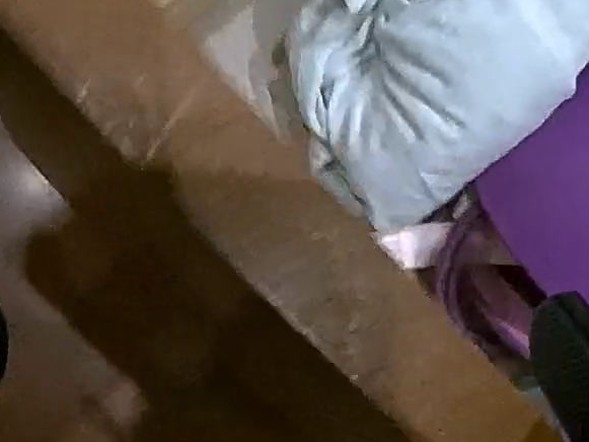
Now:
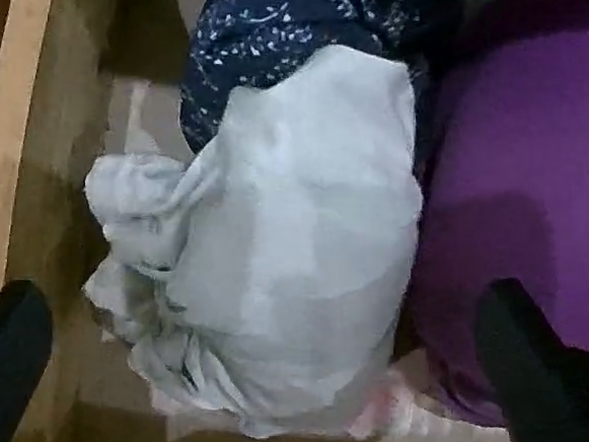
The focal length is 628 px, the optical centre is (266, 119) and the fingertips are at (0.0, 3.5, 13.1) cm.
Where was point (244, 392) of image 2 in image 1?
[365, 124]
